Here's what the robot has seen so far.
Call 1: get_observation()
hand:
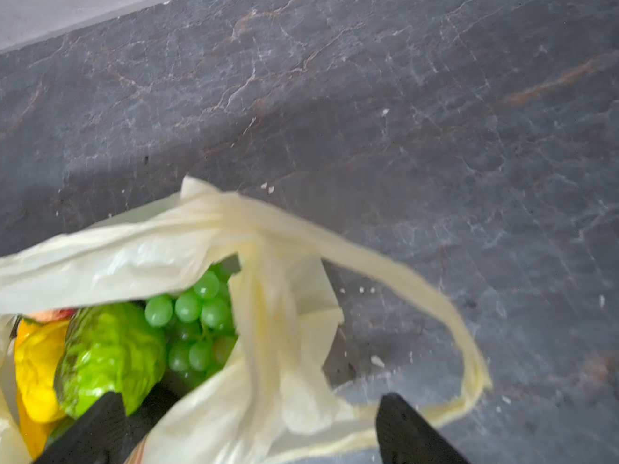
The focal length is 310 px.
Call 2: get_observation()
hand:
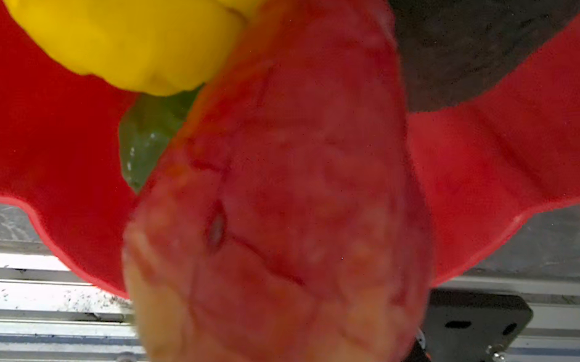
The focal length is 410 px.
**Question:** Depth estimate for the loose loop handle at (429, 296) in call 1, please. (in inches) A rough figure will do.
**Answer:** 9 inches

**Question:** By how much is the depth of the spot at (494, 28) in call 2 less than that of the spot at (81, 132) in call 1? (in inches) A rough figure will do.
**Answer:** 8 inches

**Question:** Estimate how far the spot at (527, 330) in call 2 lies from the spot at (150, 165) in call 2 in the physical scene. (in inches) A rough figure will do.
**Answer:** 11 inches

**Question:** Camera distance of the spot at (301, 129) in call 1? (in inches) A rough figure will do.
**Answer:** 11 inches

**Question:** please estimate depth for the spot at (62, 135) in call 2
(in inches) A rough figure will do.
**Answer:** 5 inches

